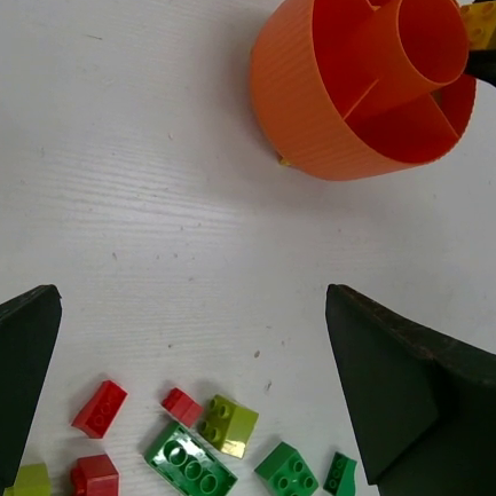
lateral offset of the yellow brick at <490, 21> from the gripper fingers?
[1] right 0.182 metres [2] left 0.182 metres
1
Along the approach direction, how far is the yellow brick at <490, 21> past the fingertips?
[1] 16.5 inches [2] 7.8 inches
2
